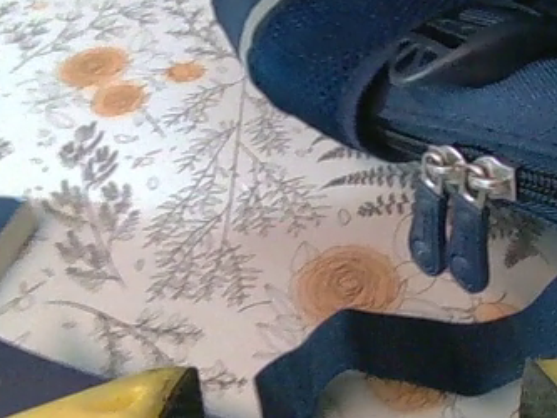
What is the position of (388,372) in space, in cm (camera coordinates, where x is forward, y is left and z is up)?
(21.4, -3.6, -5.2)

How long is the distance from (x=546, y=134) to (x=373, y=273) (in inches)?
5.08

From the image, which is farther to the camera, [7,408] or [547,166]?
[7,408]

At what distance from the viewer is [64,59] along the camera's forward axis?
38.9 centimetres

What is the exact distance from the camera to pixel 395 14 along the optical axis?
18.1cm

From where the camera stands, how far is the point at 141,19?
41.5 cm

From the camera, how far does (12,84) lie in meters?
0.377

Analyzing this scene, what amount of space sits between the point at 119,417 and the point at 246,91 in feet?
0.922

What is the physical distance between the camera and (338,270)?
25.6 cm

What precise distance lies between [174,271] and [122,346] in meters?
0.035

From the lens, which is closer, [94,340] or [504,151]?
[504,151]

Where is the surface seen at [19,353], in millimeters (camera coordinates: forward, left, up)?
(216, 79, -44)

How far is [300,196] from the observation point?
286 millimetres

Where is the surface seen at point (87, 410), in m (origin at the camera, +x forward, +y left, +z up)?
(0.081, 0.022, -0.023)

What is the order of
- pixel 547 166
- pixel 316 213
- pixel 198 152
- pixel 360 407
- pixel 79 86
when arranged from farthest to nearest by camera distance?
pixel 79 86, pixel 198 152, pixel 316 213, pixel 360 407, pixel 547 166

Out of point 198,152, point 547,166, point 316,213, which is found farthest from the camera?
point 198,152

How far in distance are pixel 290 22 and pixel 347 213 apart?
9.7 cm

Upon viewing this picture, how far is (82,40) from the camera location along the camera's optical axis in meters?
0.403

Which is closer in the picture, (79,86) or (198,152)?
(198,152)

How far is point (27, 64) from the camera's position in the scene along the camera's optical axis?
39.0 centimetres

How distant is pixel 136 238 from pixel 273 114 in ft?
0.312

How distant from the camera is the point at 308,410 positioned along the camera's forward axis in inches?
8.37

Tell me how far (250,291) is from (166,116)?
124mm
